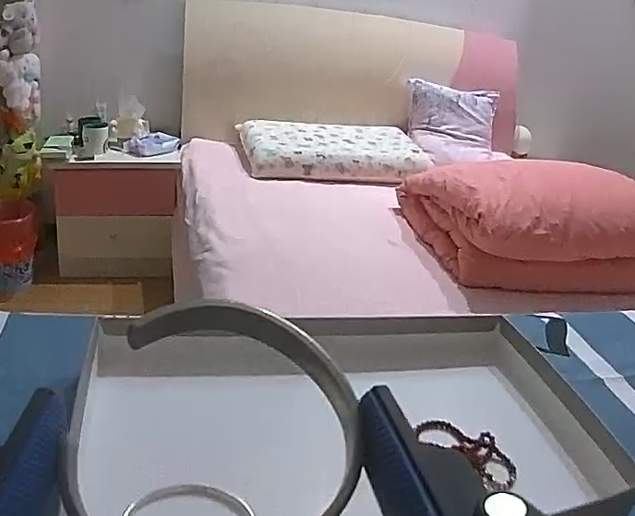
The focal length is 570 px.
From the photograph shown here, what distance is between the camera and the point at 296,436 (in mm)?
348

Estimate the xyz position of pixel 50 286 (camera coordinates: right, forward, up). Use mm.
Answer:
(-970, 1909, -106)

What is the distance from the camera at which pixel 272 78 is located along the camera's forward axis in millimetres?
2164

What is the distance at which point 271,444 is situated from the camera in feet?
1.109

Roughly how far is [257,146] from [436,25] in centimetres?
105.0

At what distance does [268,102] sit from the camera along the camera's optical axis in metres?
2.192

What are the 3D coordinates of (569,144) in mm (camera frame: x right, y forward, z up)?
(1338, 2724, 578)

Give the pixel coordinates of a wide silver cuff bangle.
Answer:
(332,387)

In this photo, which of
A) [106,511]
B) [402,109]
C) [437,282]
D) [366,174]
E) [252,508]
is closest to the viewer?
[106,511]

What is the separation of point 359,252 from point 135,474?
115.7cm

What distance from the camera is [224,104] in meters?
2.152

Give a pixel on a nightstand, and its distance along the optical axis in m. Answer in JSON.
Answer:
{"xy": [115, 211], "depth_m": 1.929}

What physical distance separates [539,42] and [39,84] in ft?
7.441

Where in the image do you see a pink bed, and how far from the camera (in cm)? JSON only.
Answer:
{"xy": [309, 230], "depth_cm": 152.0}

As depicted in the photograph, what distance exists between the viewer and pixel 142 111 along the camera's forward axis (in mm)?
1983

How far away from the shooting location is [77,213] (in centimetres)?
189.8

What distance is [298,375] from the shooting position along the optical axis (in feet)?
1.338

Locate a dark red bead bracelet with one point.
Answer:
[471, 451]

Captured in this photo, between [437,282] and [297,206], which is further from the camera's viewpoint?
[297,206]

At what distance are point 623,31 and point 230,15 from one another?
2.104 m

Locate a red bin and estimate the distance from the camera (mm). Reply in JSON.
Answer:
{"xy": [2, 244], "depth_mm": 1736}

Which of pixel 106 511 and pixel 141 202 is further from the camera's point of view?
pixel 141 202

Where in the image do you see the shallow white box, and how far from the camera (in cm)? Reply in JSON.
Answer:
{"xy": [600, 451], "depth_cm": 33.3}
